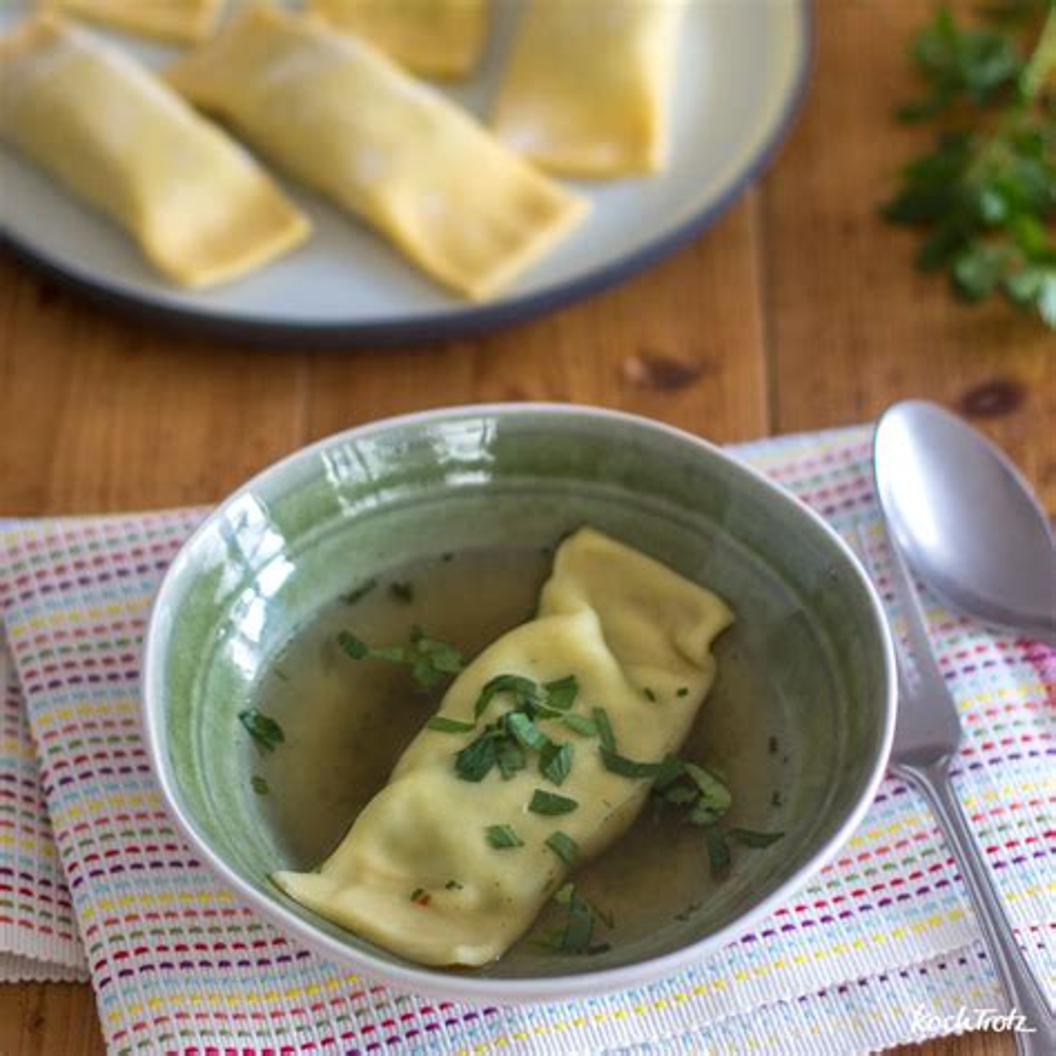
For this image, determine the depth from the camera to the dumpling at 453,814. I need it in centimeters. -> roughly 56 cm
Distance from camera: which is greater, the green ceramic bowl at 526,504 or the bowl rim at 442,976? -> the green ceramic bowl
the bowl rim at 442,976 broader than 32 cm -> no
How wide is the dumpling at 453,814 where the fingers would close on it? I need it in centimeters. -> roughly 5 cm
